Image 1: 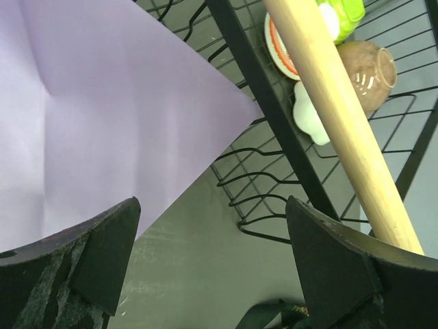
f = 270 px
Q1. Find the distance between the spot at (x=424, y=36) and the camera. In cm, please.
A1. 48.3

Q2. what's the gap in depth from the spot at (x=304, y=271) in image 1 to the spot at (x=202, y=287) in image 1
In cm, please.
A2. 17.4

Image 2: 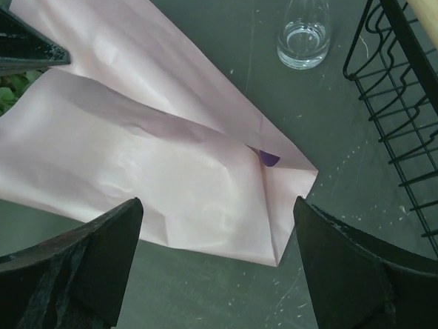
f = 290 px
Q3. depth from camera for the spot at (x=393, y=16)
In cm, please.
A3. 21.2

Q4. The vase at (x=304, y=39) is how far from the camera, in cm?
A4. 37.2

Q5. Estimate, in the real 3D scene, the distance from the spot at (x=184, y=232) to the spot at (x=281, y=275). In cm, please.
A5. 11.9

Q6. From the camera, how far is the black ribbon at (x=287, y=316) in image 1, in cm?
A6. 33.5

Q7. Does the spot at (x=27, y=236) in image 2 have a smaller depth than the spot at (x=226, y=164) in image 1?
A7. no

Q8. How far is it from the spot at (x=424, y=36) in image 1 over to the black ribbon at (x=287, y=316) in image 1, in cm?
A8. 53.4

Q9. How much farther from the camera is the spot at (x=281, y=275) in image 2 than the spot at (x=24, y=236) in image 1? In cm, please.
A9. 10.4

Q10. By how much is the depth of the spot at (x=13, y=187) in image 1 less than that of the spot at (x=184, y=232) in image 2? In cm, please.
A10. 11.2

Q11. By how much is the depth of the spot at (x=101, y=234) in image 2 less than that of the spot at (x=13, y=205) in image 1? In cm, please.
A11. 11.4

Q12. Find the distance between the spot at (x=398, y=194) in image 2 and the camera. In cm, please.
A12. 32.2

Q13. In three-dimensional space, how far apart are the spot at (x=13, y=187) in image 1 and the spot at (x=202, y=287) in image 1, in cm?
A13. 20.4

